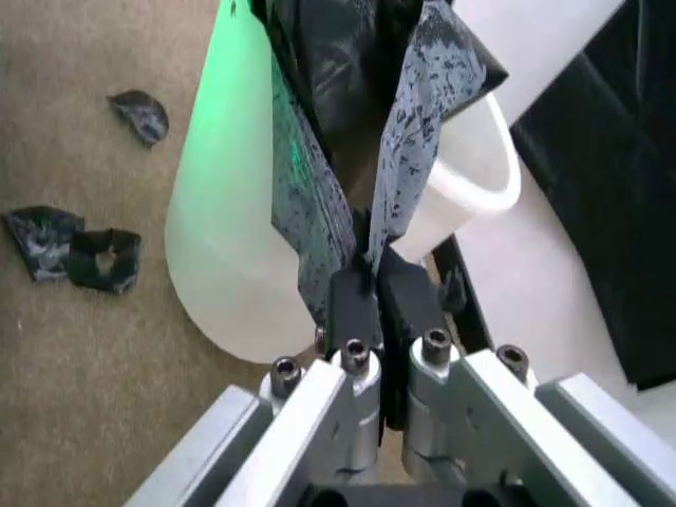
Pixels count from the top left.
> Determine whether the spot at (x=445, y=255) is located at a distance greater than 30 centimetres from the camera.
Yes.
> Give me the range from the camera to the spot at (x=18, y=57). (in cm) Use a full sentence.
Measured from the camera, the spot at (x=18, y=57) is 37.9 centimetres away.
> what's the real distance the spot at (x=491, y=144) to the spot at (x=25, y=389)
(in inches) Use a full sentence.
The distance from the spot at (x=491, y=144) to the spot at (x=25, y=389) is 15.9 inches.
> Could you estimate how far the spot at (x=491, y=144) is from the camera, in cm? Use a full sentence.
In this image, the depth of the spot at (x=491, y=144) is roughly 28.0 centimetres.
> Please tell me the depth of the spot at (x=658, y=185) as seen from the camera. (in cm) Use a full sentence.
Relative to the camera, the spot at (x=658, y=185) sits at a depth of 37.6 centimetres.
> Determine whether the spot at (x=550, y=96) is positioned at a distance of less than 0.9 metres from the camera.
Yes.
